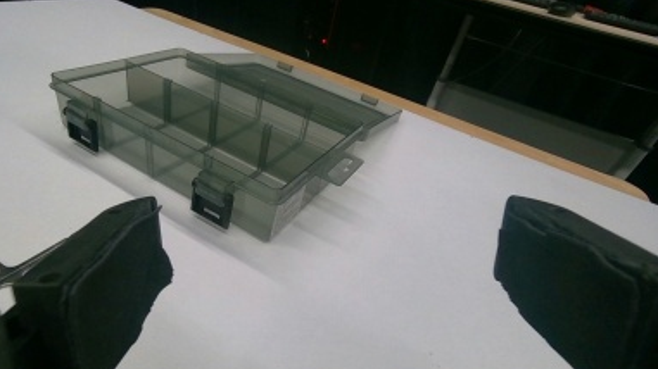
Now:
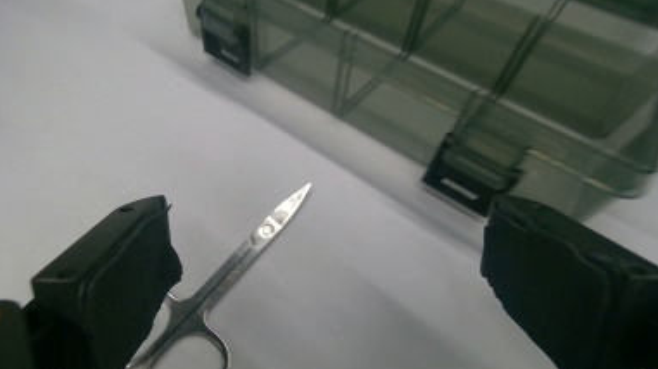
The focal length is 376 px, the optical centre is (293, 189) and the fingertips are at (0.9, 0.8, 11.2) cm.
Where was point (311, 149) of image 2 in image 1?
[129, 194]
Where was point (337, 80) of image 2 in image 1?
[146, 152]
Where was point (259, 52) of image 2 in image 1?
[106, 138]
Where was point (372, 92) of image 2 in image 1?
[179, 165]
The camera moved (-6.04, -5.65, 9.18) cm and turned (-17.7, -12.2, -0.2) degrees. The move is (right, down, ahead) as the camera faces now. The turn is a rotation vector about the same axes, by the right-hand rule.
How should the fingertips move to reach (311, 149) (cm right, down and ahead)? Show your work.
In image 1: (129, 194)
Lens distortion: small
Without the rotation = (129, 194) rotated by (17.7, 12.2, 0.2) degrees = (213, 77)
Parallax in x = 213 - 311 = -98 px
Pixels from centre = 213 - 293 = -80 px
Depth = (focal length × move right - pixels from centre × move ahead) / parallax = (376 × (-6.04) - (-80) × 9.18) / (-98) = (-2271.04 - (-734.4)) / (-98) = -1536.64 / (-98) = 15.7 cm
Right of the camera = (x - centre x) × depth / focal length = (311 - 293) × 15.7 / 376 = 0.8 cm
Down from the camera = (y - centre y) × depth / focal length = (149 - 189) × 15.7 / 376 = -1.7 cm
Offset = (right, down, depth) - fingertips = (0.8, -1.7, 15.7) - (0.9, 0.8, 11.2) = (-0.1, -2.5, 4.5) cm
Between the fingers? no
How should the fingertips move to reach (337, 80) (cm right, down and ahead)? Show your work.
In image 1: (146, 152)
Lens distortion: small
Without the rotation = (146, 152) rotated by (17.7, 12.2, 0.2) degrees = (225, 32)
Parallax in x = 225 - 337 = -112 px
Pixels from centre = 225 - 293 = -68 px
Depth = (focal length × move right - pixels from centre × move ahead) / parallax = (376 × (-6.04) - (-68) × 9.18) / (-112) = (-2271.04 - (-624.24)) / (-112) = -1646.8 / (-112) = 14.7 cm
Right of the camera = (x - centre x) × depth / focal length = (337 - 293) × 14.7 / 376 = 1.7 cm
Down from the camera = (y - centre y) × depth / focal length = (80 - 189) × 14.7 / 376 = -4.3 cm
Offset = (right, down, depth) - fingertips = (1.7, -4.3, 14.7) - (0.9, 0.8, 11.2) = (0.8, -5.1, 3.5) cm
Between the fingers? no
